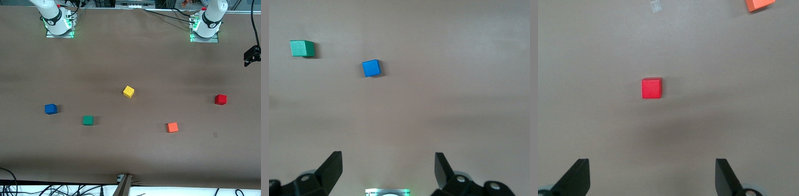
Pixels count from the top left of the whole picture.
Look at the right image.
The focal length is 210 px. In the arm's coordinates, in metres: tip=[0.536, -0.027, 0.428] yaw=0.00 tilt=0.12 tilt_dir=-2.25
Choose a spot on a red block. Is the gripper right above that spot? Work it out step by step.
Red block: at (651, 88)
Going straight down, the gripper lands at: (675, 76)
Error right in the picture: about -0.058 m
Error up in the picture: about -0.020 m
Picture right, in the arm's axes = (cos(yaw), sin(yaw)) = (cos(0.00), sin(0.00)) = (1.000, 0.000)
Picture up, in the arm's axes = (-sin(yaw), cos(yaw)) = (0.000, 1.000)
Move = error right * picture right + error up * picture up = -0.058 * (1.000, 0.000) + (-0.020) * (0.000, 1.000) = (-0.058, -0.020) m
Target = tip + move = (0.536, -0.027) + (-0.058, -0.020) = (0.478, -0.047) m
Length of the move = sqrt((-0.058)^2 + (-0.020)^2) = 0.061 m
Lined up (within 0.02 m)? 0.061 >= 0.02, so no
